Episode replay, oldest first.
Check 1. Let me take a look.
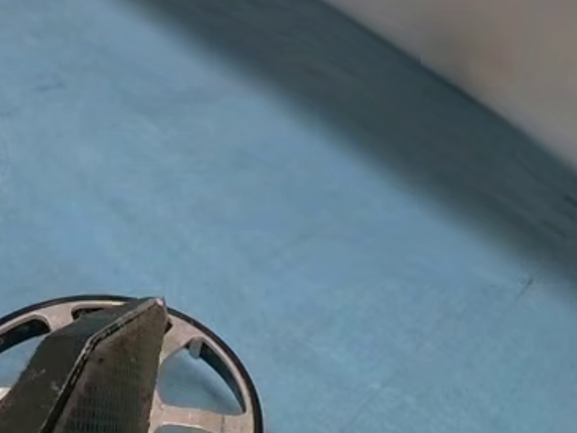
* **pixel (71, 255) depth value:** 9.5 in
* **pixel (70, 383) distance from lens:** 2.7 in
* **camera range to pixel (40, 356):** 2.9 in
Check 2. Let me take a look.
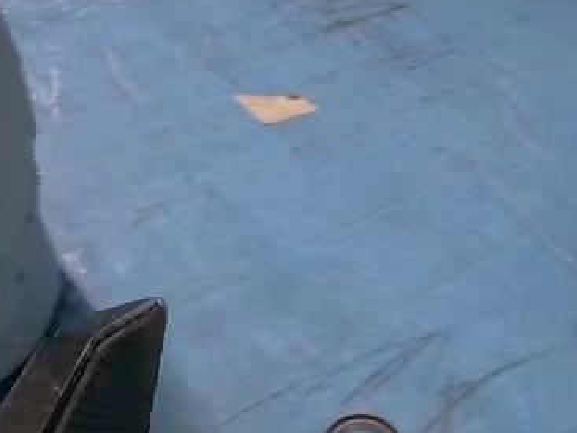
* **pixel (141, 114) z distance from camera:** 10.5 in
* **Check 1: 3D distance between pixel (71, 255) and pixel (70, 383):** 7.2 in
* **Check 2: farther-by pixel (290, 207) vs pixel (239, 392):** 2.2 in
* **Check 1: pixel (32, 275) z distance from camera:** 9.0 in
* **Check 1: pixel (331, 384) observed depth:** 9.1 in
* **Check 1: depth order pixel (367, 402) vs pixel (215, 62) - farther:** pixel (215, 62)
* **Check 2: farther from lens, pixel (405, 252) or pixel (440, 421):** pixel (405, 252)
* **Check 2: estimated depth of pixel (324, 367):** 6.6 in
